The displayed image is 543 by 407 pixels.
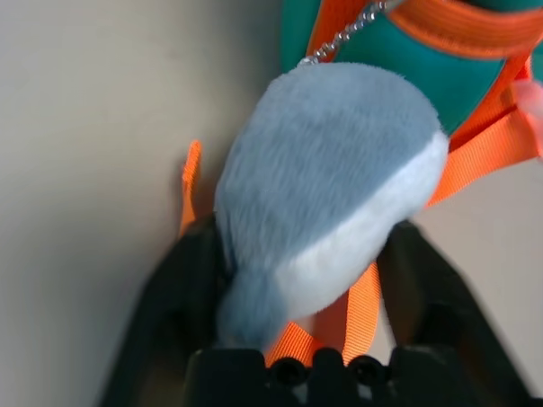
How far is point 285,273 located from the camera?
8.8 centimetres

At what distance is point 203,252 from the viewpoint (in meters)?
0.092

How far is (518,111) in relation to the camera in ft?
0.450

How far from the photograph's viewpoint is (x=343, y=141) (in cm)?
9.7

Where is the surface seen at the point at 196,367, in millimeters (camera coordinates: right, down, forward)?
(-13, 29, 62)

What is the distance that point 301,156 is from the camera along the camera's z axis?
96 mm

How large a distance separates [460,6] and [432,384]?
0.095 meters

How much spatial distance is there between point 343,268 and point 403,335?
2.2cm

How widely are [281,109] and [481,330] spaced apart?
7.4cm

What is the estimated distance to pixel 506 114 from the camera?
0.136 meters

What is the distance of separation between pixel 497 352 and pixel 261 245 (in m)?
0.055

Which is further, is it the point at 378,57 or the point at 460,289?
the point at 378,57

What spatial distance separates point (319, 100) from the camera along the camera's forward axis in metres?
0.103

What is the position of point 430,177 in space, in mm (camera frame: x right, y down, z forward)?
(46, -8, 103)

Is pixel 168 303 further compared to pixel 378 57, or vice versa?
pixel 378 57

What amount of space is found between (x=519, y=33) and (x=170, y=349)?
124mm

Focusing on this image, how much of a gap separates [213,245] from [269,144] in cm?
3.2

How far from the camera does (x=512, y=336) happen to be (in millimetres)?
189

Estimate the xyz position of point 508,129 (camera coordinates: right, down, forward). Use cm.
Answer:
(9.2, -2.9, 13.8)

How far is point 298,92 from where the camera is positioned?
0.106 m
